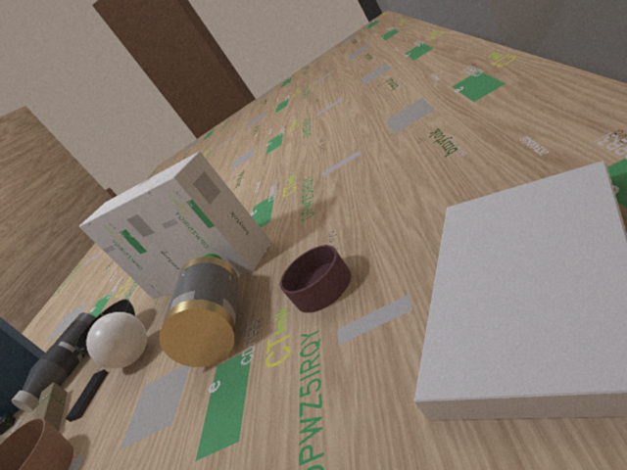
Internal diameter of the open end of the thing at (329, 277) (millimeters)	59
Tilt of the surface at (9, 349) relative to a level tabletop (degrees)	90
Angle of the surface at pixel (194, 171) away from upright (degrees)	0
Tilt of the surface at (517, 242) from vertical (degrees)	90
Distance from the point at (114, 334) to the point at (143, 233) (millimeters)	135
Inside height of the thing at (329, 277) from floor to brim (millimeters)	21
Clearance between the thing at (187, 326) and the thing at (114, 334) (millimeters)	71
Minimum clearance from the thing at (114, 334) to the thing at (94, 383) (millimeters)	22
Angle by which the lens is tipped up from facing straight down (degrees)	65
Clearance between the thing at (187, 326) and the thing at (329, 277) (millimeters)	57
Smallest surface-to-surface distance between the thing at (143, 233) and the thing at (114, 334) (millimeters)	82
